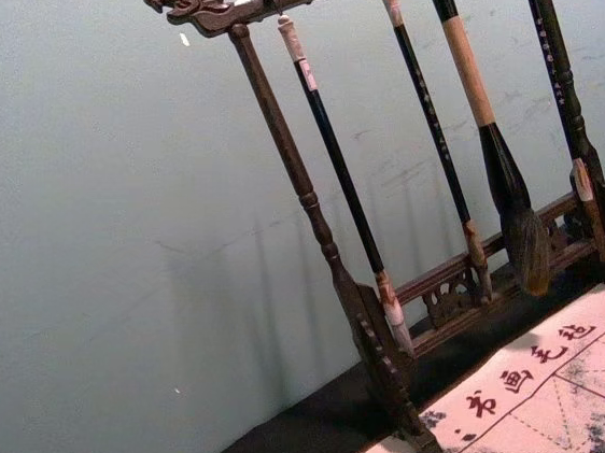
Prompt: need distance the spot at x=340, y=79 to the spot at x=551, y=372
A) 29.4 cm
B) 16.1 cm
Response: A

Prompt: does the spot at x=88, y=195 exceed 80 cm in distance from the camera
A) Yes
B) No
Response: B

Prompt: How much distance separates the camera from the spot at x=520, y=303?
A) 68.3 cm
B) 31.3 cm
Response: B

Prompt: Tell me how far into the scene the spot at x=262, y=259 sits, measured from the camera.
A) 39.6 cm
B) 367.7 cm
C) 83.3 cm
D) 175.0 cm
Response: A

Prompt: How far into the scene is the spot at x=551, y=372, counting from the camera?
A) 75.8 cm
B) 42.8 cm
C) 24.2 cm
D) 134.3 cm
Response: C

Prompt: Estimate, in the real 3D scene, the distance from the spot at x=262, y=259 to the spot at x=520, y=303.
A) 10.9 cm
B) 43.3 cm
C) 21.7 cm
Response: C

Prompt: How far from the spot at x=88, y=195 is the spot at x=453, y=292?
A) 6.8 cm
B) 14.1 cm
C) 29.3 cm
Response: C

